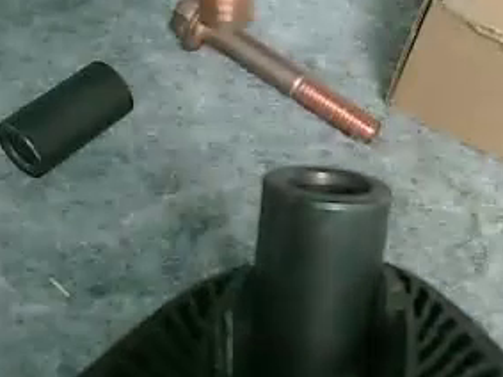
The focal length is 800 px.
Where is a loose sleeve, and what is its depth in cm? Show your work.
Position in the image: (63, 118)
Opposite edges: (10, 157), (120, 77)
Apparent size = √((120 - 10)² + (157 - 77)²) = 136 px
Actual size ≈ 3.7 cm
Distance = focal length · actual size / apparent size = 800 · 3.7 / 136 = 21.8 cm
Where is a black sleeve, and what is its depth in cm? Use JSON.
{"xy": [319, 297], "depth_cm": 11.1}
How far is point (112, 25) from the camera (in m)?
0.256
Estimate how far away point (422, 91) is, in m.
0.252
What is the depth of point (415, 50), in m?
0.241
